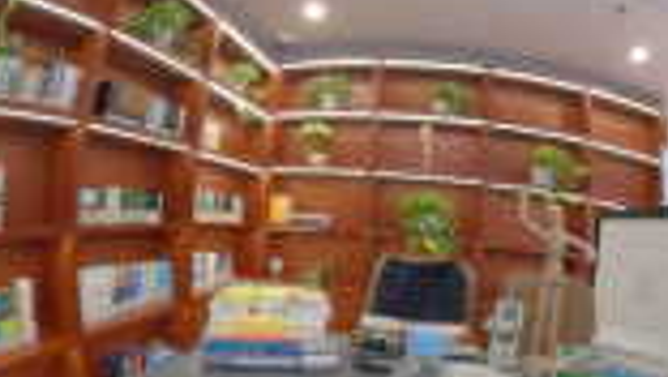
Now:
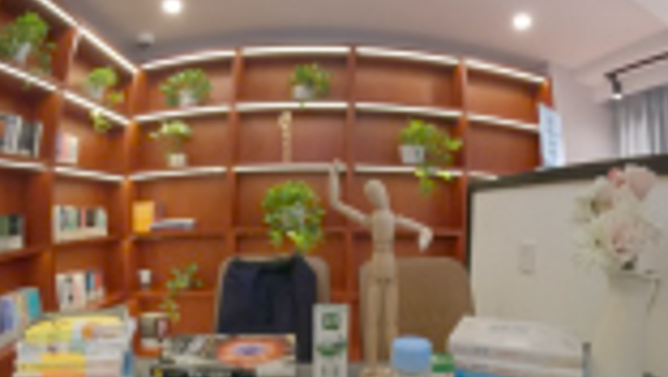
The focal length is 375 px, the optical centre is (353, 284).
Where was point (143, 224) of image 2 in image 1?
[280, 216]
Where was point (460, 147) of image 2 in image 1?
[586, 174]
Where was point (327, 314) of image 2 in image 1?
[507, 308]
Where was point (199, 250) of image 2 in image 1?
[333, 247]
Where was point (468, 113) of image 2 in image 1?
[593, 141]
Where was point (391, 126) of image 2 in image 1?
[524, 147]
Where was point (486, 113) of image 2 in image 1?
[608, 142]
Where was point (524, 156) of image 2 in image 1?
[642, 187]
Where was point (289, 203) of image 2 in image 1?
[426, 212]
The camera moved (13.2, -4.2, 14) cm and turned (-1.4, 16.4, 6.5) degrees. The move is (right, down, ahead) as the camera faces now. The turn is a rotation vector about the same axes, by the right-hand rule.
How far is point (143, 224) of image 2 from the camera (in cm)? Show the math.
Same point in image 1: (280, 216)
Lens distortion: too large to triangulate
Estimated depth ≈ 241.6 cm
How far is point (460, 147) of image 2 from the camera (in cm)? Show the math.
Same point in image 1: (586, 174)
Lens distortion: too large to triangulate
Estimated depth ≈ 250.9 cm
